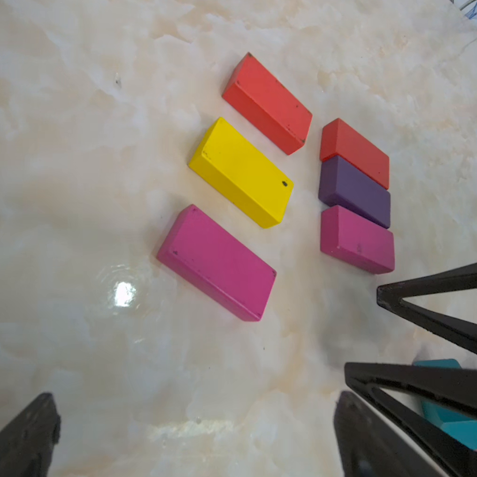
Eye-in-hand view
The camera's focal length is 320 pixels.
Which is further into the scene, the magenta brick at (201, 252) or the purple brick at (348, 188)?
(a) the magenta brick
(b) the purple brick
(b)
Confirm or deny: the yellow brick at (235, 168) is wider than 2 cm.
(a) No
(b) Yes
(b)
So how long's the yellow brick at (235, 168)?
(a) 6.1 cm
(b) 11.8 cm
(a)
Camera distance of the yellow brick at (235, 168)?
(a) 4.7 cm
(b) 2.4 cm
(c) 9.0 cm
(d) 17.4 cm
(d)
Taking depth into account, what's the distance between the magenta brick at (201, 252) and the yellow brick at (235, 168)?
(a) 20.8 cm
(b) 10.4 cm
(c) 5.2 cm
(c)
